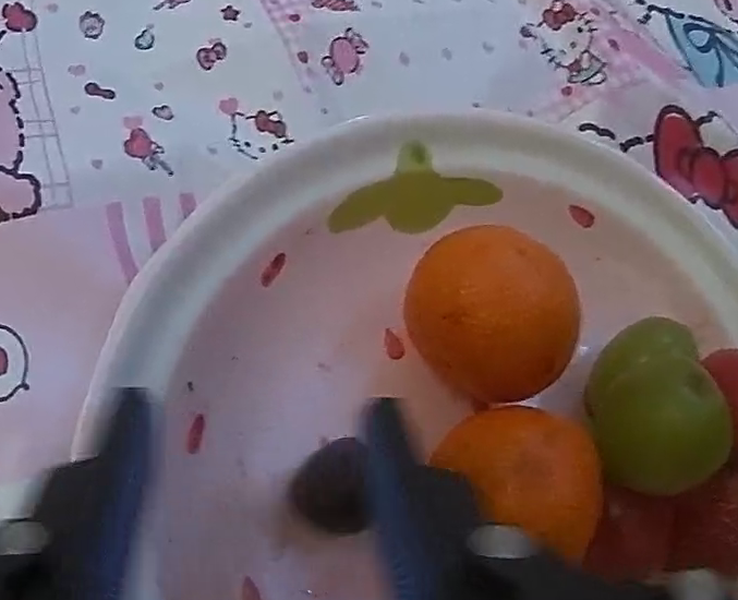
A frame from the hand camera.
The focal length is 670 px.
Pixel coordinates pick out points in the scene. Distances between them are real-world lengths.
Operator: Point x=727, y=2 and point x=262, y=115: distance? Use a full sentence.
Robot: The distance from point x=727, y=2 to point x=262, y=115 is 8.8 inches.
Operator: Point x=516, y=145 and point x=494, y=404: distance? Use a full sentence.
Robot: The distance from point x=516, y=145 to point x=494, y=404 is 3.0 inches.
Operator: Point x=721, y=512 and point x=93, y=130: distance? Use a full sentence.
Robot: The distance from point x=721, y=512 to point x=93, y=130 is 7.5 inches.
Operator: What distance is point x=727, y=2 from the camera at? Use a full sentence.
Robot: Point x=727, y=2 is at a depth of 9.9 inches.
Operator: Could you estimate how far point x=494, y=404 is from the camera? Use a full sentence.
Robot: Seen from the camera, point x=494, y=404 lies at a depth of 6.1 inches.
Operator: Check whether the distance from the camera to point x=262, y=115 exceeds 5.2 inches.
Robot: Yep
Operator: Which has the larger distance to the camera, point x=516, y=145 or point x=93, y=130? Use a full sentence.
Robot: Out of point x=516, y=145 and point x=93, y=130, the one further from the camera is point x=516, y=145.
